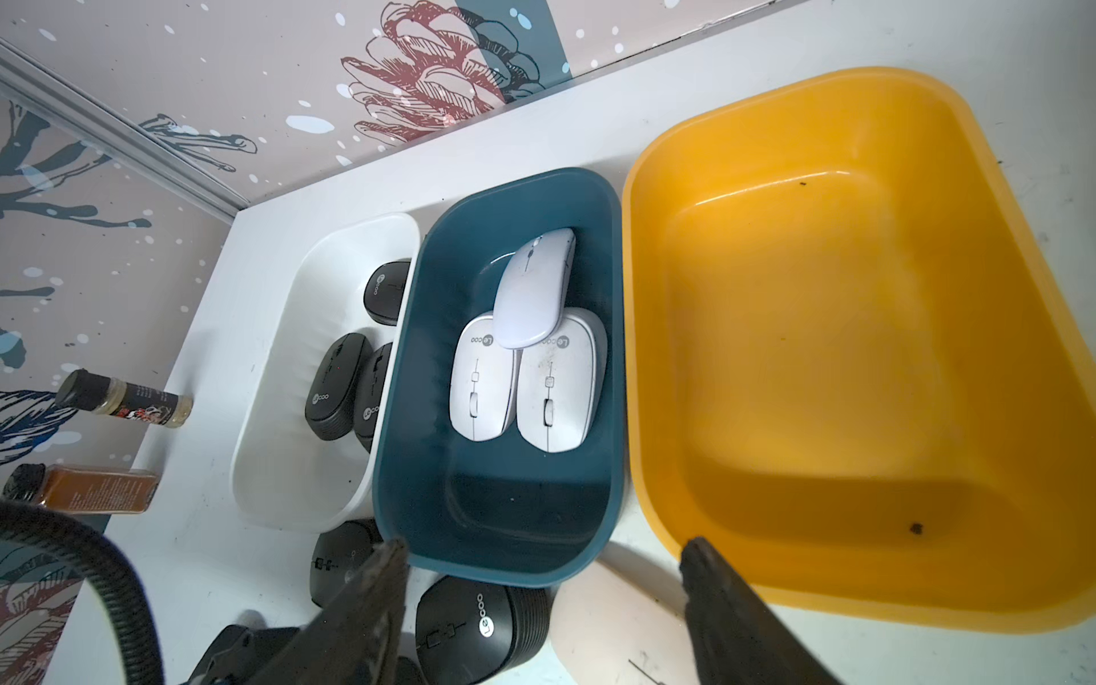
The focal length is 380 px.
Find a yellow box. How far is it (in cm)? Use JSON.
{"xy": [830, 357], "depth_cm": 22.4}
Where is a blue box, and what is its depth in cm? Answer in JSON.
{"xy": [503, 505], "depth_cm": 27.4}
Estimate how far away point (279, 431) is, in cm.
35.2
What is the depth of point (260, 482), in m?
0.33
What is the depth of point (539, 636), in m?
0.23
